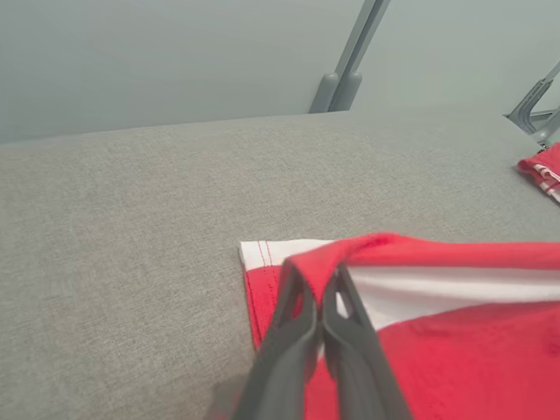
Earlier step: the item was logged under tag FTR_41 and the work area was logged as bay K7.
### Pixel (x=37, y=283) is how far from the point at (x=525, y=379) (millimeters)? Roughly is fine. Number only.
288

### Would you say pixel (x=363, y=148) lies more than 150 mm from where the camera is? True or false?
true

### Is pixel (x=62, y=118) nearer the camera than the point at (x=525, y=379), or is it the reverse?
point at (x=525, y=379)

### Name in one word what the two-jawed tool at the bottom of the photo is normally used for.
Gripping

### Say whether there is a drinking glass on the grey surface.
No, there isn't.

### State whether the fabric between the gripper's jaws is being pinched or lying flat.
Being pinched

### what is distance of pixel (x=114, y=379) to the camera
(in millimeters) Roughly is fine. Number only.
186

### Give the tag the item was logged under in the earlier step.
FTR_41

